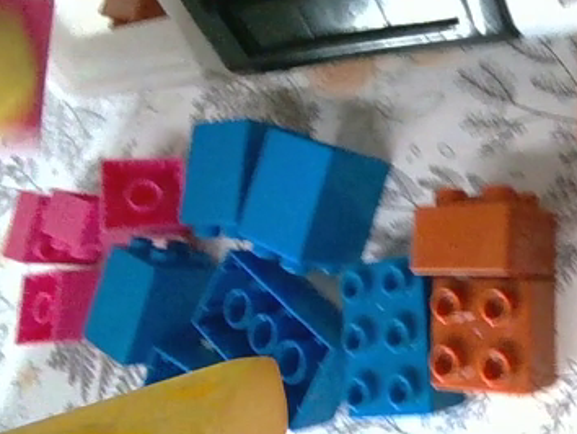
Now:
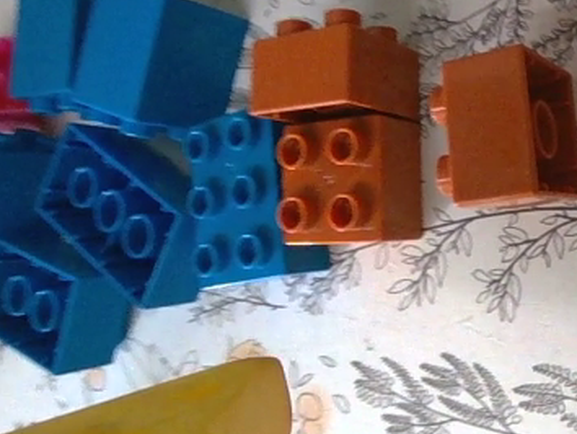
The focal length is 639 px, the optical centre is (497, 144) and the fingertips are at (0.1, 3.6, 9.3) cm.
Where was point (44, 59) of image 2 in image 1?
[214, 195]
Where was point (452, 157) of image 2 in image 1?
out of view
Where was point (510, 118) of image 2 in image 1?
out of view
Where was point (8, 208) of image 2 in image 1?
[168, 320]
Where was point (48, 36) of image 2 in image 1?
[218, 175]
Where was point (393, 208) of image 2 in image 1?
[536, 362]
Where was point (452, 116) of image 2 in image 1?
out of view
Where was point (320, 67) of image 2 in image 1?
[479, 238]
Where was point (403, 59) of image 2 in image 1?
[544, 223]
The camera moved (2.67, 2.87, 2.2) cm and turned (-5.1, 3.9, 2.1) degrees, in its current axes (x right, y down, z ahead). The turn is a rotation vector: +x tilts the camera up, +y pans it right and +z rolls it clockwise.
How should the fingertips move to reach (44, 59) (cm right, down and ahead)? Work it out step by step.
In image 1: (214, 195)
Lens distortion: small
Without the rotation = (214, 195) rotated by (5.1, -3.9, -2.1) degrees = (163, 150)
Disparity in x = 163 − 44 = 119 px
Pixels from centre = 163 − 497 = -334 px
Depth = (focal length × move right − pixels from centre × move ahead) / disparity = (639 × 2.67 − (-334) × 2.2) / 119 = (1706.13 − (-734.8)) / 119 = 2440.93 / 119 = 20.5 cm
Right of the camera ≈ -14.7 cm
Down from the camera ≈ -2.8 cm
Offset = (right, down, depth) − fingertips = (-14.7, -2.8, 20.5) − (0.1, 3.6, 9.3) = (-14.8, -6.4, 11.2) cm
Between the fingers? no
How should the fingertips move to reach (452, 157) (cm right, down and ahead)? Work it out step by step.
In image 1: out of view, so can't triangulate
Depth by eye ≈ 13.4 cm
Right of the camera = (x − centre x) × depth / focal length = (452 − 497) × 13.4 / 639 = -0.9 cm
Down from the camera = (y − centre y) × depth / focal length = (157 − 144) × 13.4 / 639 = 0.3 cm
Offset = (right, down, depth) − fingertips = (-0.9, 0.3, 13.4) − (0.1, 3.6, 9.3) = (-1.0, -3.3, 4.1) cm
Between the fingers? no
